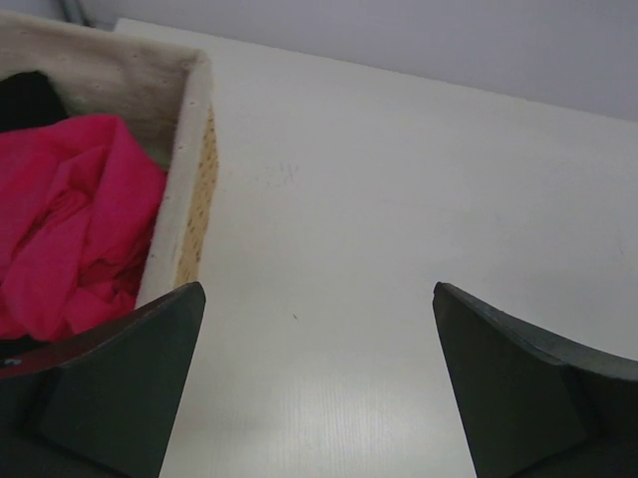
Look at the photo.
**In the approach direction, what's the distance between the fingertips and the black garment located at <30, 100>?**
10.7 in more.

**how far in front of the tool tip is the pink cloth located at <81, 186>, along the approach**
6.4 in more.

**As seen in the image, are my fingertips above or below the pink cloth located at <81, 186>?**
The fingertips appear below the pink cloth located at <81, 186> in the image.

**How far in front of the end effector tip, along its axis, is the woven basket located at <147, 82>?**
11.3 in in the pointing direction.

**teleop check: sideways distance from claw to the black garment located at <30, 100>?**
Best guess: 11.3 in left.

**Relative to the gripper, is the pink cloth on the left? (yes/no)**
yes

